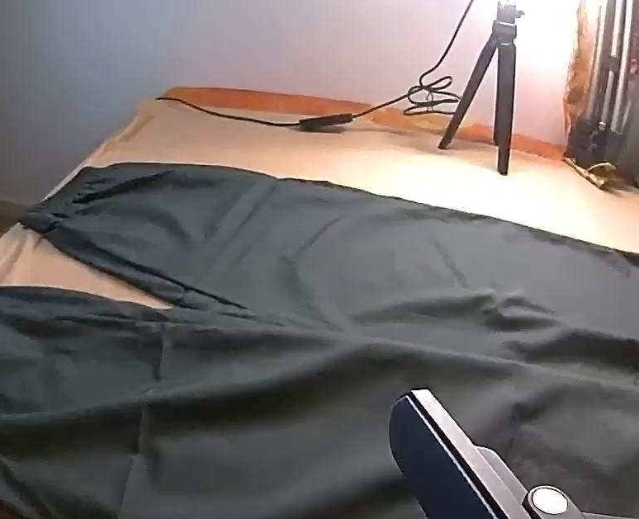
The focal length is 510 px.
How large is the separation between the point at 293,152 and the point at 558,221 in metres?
0.31

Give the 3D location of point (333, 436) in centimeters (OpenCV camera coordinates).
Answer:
(1.2, 10.3, 28.7)

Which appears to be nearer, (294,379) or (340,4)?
(294,379)

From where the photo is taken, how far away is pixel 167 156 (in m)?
0.54

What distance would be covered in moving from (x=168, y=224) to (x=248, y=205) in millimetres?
78

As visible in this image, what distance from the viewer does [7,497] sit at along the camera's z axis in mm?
228

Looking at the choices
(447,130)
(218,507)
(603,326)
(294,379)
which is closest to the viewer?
(218,507)

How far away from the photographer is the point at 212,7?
63.8 centimetres

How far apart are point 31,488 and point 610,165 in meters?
0.71

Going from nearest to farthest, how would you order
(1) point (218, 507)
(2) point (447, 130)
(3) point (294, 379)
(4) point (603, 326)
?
(1) point (218, 507) < (3) point (294, 379) < (4) point (603, 326) < (2) point (447, 130)

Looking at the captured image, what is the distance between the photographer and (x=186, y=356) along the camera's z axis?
1.039 feet

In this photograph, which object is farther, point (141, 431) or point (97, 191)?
point (97, 191)

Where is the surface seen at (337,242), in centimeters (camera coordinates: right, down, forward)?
(1.5, -1.5, 43.4)

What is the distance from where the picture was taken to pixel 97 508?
9.22 inches

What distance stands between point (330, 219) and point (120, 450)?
274 millimetres

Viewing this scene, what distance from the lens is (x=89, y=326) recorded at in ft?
1.07

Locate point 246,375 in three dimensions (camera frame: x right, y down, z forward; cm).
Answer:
(-4.4, 7.2, 30.8)

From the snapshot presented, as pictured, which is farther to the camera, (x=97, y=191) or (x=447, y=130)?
(x=447, y=130)

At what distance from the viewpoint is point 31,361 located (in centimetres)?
29.6

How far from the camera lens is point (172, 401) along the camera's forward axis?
0.937 ft

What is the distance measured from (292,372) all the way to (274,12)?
1.702ft

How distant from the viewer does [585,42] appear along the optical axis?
0.55m

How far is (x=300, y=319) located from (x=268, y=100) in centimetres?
42.7
